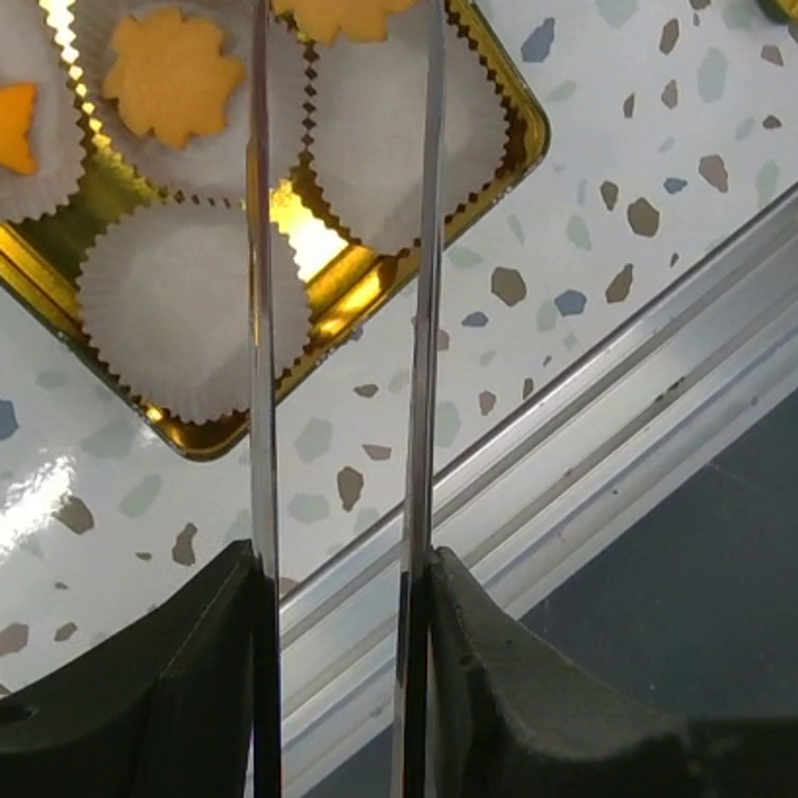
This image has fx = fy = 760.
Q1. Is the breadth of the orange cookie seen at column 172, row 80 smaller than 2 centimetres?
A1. nope

